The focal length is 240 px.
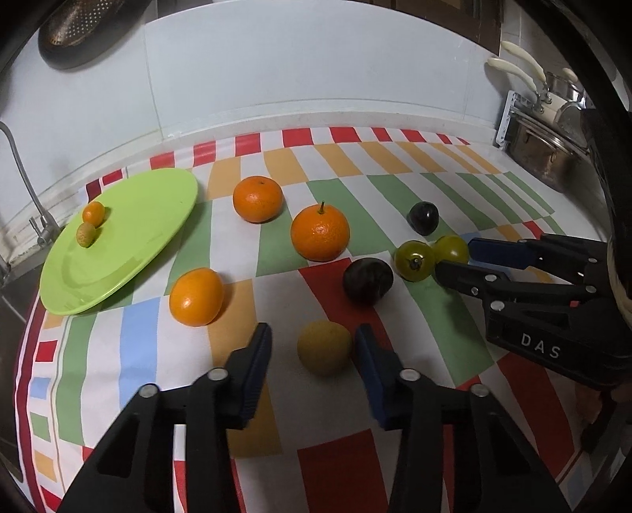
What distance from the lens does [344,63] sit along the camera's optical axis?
0.27 meters

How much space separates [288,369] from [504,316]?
10.7 centimetres

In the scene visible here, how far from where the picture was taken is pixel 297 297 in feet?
0.49

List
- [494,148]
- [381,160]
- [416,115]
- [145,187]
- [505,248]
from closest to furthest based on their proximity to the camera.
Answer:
1. [505,248]
2. [145,187]
3. [381,160]
4. [416,115]
5. [494,148]

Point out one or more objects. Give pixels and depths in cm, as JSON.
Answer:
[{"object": "dull yellow fruit", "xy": [324, 347], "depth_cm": 10.9}, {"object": "striped cloth", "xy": [394, 189], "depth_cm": 23.8}]

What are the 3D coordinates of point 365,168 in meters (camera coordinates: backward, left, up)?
(-0.268, -0.063, 0.119)

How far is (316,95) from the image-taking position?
12.08 inches

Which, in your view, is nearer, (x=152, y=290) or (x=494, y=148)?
(x=152, y=290)

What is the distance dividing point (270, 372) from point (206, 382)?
0.05 m

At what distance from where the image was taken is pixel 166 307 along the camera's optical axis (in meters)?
0.14

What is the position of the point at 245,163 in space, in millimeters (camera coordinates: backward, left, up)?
(-281, 86, 133)

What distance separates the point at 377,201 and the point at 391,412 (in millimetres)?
196

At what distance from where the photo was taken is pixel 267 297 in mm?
150

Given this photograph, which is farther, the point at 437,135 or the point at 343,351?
the point at 437,135

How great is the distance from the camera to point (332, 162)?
276 millimetres

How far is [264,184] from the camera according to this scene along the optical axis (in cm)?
18.3

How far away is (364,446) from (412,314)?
0.274 ft

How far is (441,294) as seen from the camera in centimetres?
15.0
